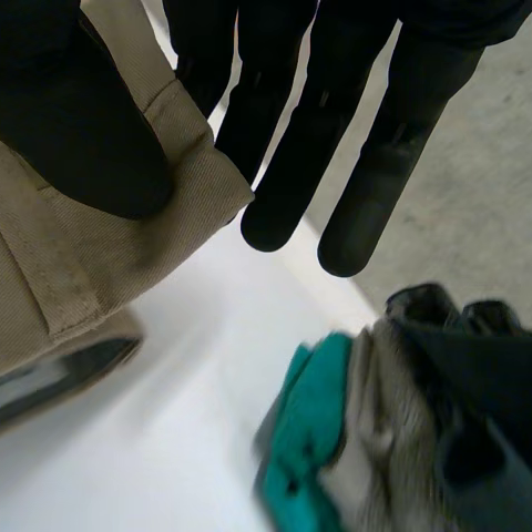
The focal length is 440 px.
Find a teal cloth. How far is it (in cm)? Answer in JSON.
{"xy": [310, 407], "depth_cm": 22.8}
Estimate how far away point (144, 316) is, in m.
0.24
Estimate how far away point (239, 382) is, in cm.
27.5
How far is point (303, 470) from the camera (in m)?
0.22
